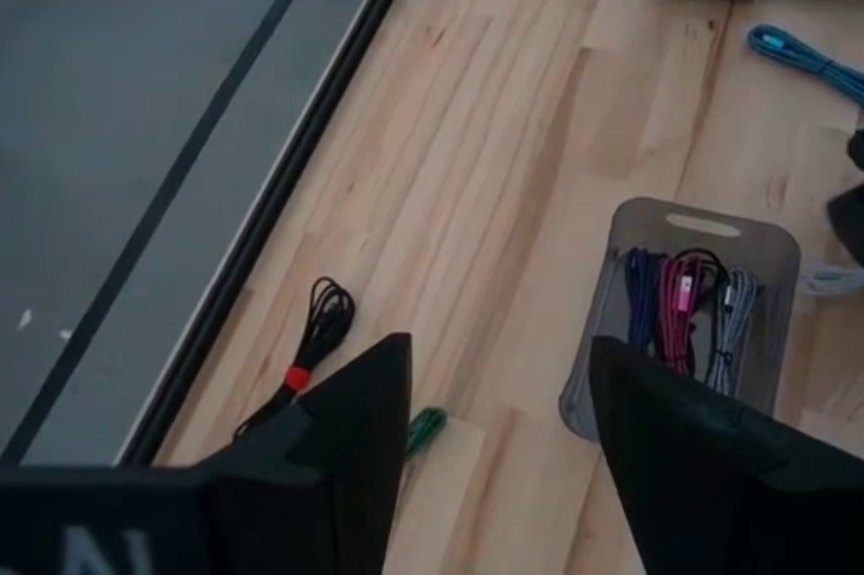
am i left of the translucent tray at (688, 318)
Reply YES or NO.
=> YES
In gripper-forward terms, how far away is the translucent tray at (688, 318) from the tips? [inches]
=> ~13.1in
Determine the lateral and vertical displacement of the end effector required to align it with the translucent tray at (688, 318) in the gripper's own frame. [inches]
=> right 7.2in, down 5.7in
